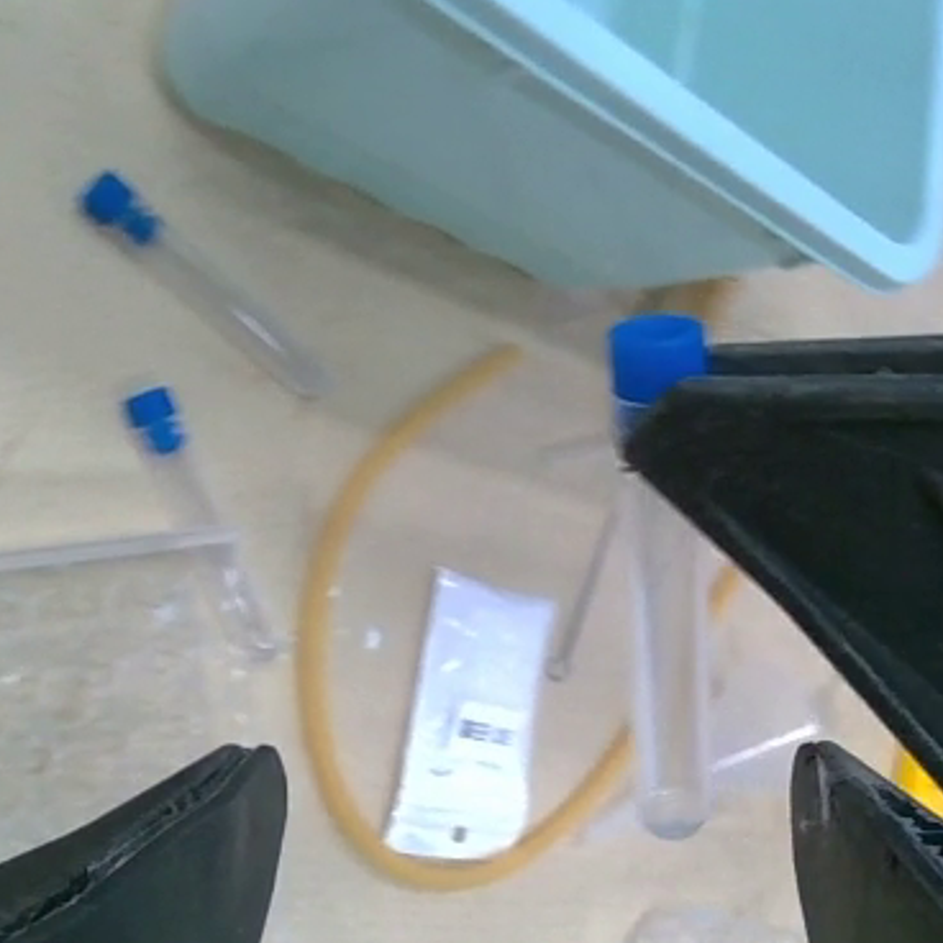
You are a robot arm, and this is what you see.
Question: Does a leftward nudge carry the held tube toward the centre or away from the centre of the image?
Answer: toward the centre

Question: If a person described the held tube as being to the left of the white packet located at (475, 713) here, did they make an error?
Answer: yes

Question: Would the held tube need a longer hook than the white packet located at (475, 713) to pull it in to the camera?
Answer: no

